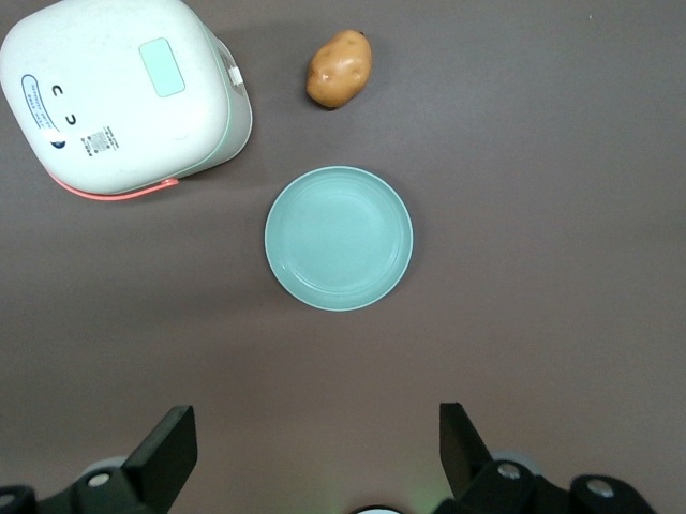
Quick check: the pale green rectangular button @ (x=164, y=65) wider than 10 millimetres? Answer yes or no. yes
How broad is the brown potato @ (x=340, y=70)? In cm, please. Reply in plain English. The physical width of the brown potato @ (x=340, y=70) comes out to 6.5 centimetres.
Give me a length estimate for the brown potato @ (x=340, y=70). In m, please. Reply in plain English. Physically, the brown potato @ (x=340, y=70) is about 0.092 metres in length.
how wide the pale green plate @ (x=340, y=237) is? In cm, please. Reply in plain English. Edge to edge, the pale green plate @ (x=340, y=237) spans 20.2 centimetres.
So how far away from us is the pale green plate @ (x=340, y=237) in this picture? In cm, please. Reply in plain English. Measured from the camera, the pale green plate @ (x=340, y=237) is 56.8 centimetres away.
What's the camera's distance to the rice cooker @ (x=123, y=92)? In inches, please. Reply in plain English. The rice cooker @ (x=123, y=92) appears at a camera distance of 14.0 inches.
